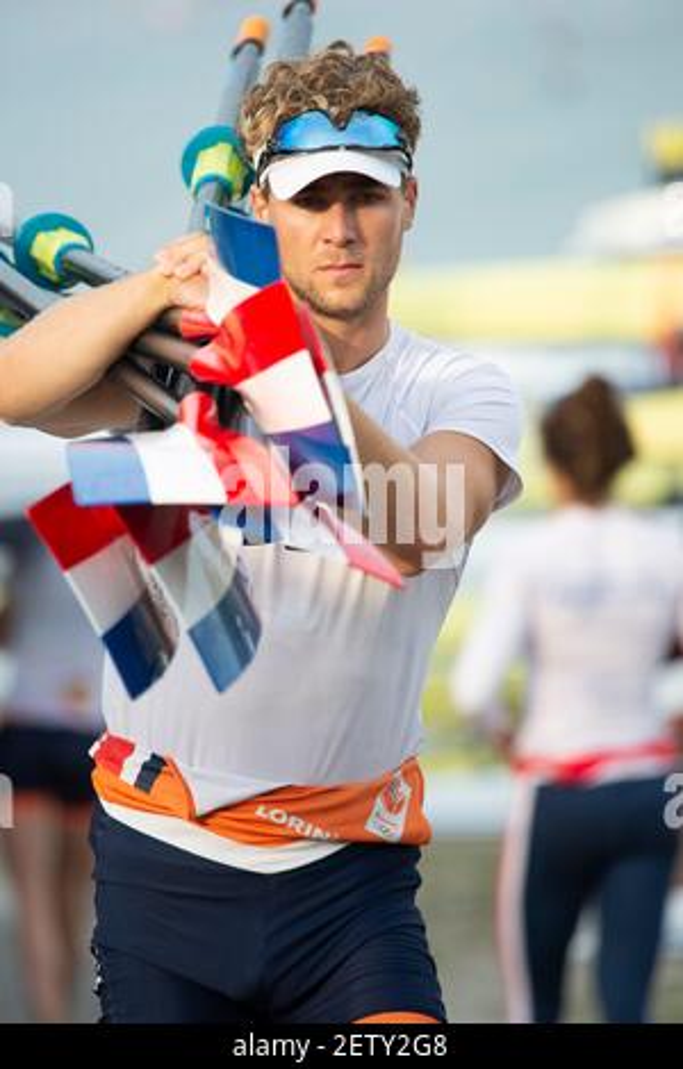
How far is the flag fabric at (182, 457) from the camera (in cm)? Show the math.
Edges: (67, 466), (284, 466)
Actual span ≈ 25.4 cm
Span in pixels = 284 - 67 = 217 px
Focal length ≈ 4640 px
Depth = focal length * actual span / span in pixels = 4640 * 25.4 / 217 = 543.1 cm
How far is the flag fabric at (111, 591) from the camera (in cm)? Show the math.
Edges: (55, 490), (161, 676)
Actual span ≈ 26.7 cm
Span in pixels = sqrt((161 - 55)^2 + (676 - 490)^2) = 214 px
Depth = focal length * actual span / span in pixels = 4640 * 26.7 / 214 = 578.9 cm
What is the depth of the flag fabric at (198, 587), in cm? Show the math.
Edges: (120, 507), (225, 691)
Actual span ≈ 25.5 cm
Span in pixels = sqrt((225 - 120)^2 + (691 - 507)^2) = 212 px
Depth = focal length * actual span / span in pixels = 4640 * 25.5 / 212 = 558.1 cm
